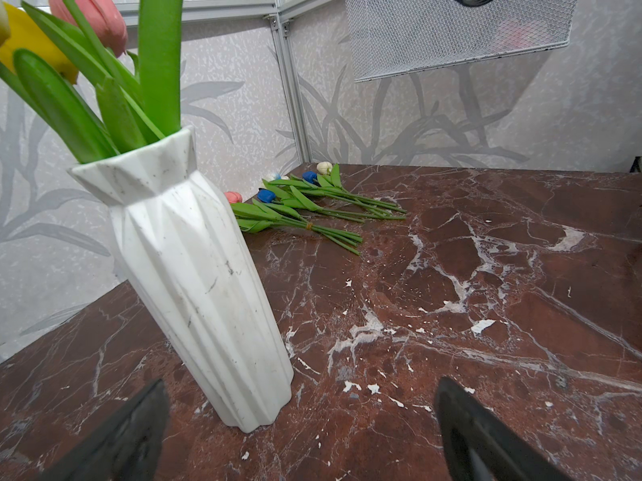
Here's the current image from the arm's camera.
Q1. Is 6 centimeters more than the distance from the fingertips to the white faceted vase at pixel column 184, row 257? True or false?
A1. False.

